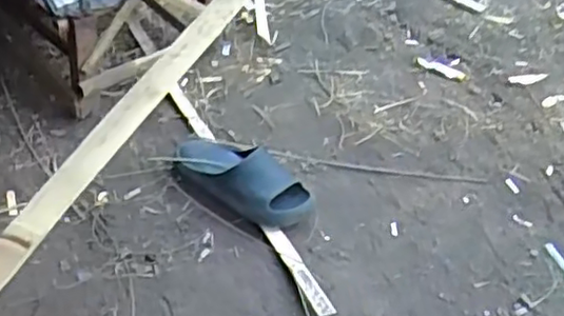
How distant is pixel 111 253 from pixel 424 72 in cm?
83.1

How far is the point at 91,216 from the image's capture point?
1.319 metres

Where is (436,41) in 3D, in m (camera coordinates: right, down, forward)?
(0.374, -0.281, 1.750)

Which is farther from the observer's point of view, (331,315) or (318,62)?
(318,62)

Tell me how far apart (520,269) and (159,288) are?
63.7 centimetres

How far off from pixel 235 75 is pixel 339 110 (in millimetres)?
259

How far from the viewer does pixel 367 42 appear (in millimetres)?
1696

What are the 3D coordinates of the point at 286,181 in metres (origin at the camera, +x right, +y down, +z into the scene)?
(0.008, 0.044, 1.321)

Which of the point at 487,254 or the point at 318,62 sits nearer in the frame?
the point at 487,254

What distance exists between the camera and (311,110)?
5.068 ft

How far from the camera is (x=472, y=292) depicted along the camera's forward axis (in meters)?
1.240

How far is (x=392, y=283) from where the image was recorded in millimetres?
1247

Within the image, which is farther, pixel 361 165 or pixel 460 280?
pixel 361 165

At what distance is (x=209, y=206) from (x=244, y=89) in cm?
35.9

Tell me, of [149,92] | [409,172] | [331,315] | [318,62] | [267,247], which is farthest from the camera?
[318,62]

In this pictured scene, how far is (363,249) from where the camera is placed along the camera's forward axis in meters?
1.300

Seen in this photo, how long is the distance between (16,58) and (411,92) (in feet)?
2.921

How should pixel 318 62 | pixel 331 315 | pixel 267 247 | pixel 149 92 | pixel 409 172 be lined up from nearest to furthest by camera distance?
pixel 149 92
pixel 331 315
pixel 267 247
pixel 409 172
pixel 318 62

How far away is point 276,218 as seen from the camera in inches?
50.51

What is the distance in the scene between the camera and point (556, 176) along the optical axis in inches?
56.91

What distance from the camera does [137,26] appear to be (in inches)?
68.86

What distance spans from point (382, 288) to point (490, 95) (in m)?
0.600

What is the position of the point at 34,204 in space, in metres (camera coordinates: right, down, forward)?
(-0.219, 0.041, 0.616)
